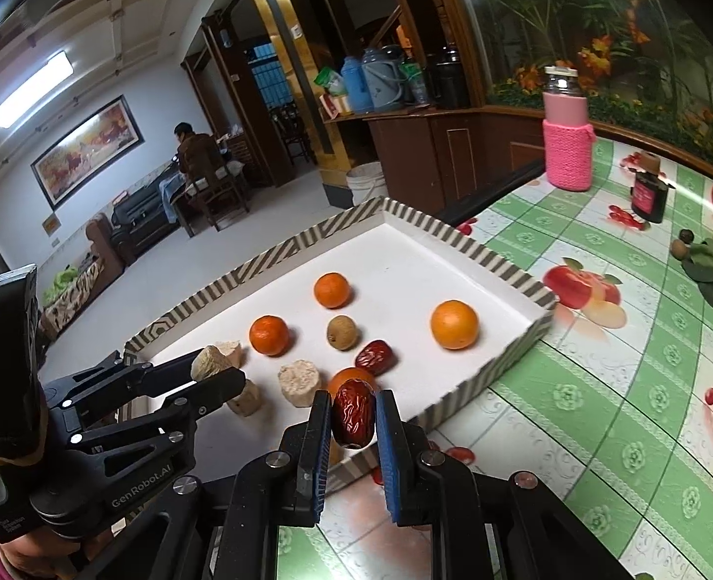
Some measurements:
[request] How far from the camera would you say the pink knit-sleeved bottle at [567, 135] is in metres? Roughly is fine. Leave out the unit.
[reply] 0.31
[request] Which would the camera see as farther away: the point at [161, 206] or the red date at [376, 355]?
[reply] point at [161, 206]
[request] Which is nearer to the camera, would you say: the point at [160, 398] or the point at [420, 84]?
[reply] point at [160, 398]
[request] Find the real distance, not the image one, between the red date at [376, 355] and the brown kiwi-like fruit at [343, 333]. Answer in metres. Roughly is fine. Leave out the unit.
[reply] 0.03
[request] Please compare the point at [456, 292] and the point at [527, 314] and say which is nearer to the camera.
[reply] point at [527, 314]
